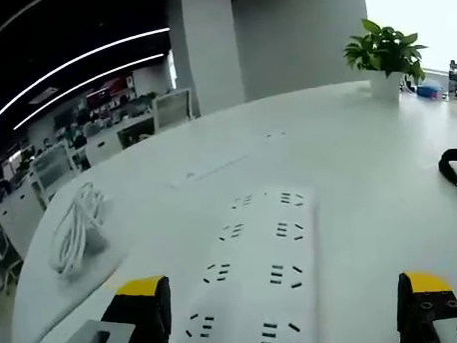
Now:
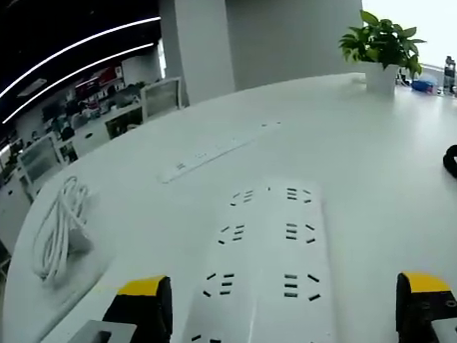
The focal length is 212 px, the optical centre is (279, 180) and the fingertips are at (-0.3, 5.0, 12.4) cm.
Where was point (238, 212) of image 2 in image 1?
[238, 214]
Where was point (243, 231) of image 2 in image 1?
[241, 229]
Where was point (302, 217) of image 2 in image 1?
[293, 218]
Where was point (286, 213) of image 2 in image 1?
[279, 214]
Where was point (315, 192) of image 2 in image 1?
[308, 196]
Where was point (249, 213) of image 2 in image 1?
[247, 214]
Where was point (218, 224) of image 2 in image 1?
[220, 224]
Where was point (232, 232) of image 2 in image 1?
[231, 230]
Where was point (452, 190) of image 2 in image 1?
[447, 193]
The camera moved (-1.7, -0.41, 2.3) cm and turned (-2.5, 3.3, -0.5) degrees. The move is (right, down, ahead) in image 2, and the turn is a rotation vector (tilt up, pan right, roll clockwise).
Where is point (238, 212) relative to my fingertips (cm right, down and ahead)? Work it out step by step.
In image 1: (238, 214)
Lens distortion: small
With the camera's turn undone = (238, 214) rotated by (2.5, -3.3, 0.5) degrees = (225, 205)
Shift in x = 225 − 238 = -13 px
Pixels from centre = 225 − 279 = -54 px
Depth = (focal length × move right − pixels from centre × move ahead) / shift = (212 × (-1.7) − (-54) × 2.3) / (-13) = (-360.4 − (-124.2)) / (-13) = -236.2 / (-13) = 18.2 cm
Right of the camera = (x − centre x) × depth / focal length = (238 − 279) × 18.2 / 212 = -3.5 cm
Down from the camera = (y − centre y) × depth / focal length = (212 − 180) × 18.2 / 212 = 2.7 cm
Offset = (right, down, depth) − fingertips = (-3.5, 2.7, 18.2) − (-0.3, 5.0, 12.4) = (-3.2, -2.3, 5.8) cm
Would the fingertips close on that exact spot? no
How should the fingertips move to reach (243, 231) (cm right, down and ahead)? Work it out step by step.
In image 1: (241, 229)
Lens distortion: small
With the camera's turn undone = (241, 229) rotated by (2.5, -3.3, 0.5) degrees = (228, 219)
Shift in x = 228 − 243 = -15 px
Pixels from centre = 228 − 279 = -51 px
Depth = (focal length × move right − pixels from centre × move ahead) / shift = (212 × (-1.7) − (-51) × 2.3) / (-15) = (-360.4 − (-117.3)) / (-15) = -243.1 / (-15) = 16.2 cm
Right of the camera = (x − centre x) × depth / focal length = (243 − 279) × 16.2 / 212 = -2.8 cm
Down from the camera = (y − centre y) × depth / focal length = (231 − 180) × 16.2 / 212 = 3.9 cm
Offset = (right, down, depth) − fingertips = (-2.8, 3.9, 16.2) − (-0.3, 5.0, 12.4) = (-2.5, -1.1, 3.8) cm
Would the fingertips close on that exact spot? no
